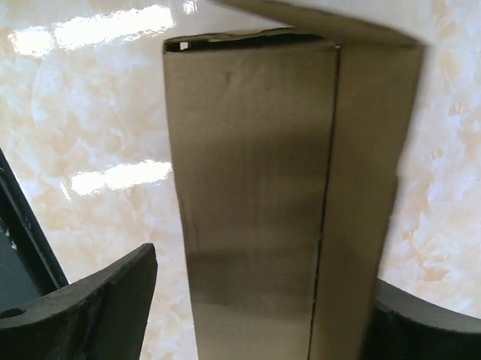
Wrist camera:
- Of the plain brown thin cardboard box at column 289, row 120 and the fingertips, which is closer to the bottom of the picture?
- The fingertips.
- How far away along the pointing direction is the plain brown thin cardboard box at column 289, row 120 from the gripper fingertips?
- About 0.7 cm.
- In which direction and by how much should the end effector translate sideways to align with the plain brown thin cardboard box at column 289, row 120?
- 1.9 cm right.
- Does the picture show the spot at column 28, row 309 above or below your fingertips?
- Below.
